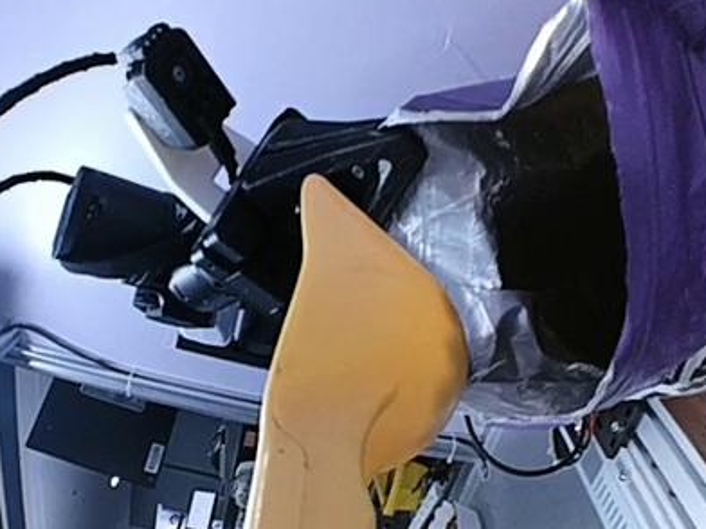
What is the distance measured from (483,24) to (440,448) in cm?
57.5

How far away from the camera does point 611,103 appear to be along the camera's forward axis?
0.168 m

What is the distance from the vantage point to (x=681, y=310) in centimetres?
18.0

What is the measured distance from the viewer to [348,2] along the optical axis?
657 mm

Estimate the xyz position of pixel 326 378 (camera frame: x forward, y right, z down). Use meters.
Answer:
(0.124, -0.005, 0.023)

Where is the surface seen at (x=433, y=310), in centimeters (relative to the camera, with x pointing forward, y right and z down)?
(14.4, 1.9, 1.1)

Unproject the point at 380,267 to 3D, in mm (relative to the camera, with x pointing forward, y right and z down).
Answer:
(143, 6, 1)

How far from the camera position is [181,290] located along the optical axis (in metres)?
0.359

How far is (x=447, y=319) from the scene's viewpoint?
0.146 m

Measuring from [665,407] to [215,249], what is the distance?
16.22 inches

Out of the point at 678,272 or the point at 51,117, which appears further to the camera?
the point at 51,117

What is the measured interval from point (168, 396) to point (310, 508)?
2.535ft

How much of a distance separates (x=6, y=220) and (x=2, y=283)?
0.097m

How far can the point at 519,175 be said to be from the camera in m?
0.243

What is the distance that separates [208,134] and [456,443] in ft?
2.319

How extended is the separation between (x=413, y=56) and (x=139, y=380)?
56.4 cm

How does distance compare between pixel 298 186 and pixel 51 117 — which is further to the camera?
pixel 51 117

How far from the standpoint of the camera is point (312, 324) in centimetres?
13.0

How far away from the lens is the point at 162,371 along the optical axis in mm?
815

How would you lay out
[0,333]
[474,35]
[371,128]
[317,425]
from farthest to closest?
1. [0,333]
2. [474,35]
3. [371,128]
4. [317,425]

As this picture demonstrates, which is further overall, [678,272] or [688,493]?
[688,493]

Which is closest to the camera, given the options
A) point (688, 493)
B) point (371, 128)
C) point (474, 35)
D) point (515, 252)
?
point (371, 128)

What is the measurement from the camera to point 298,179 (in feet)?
0.824
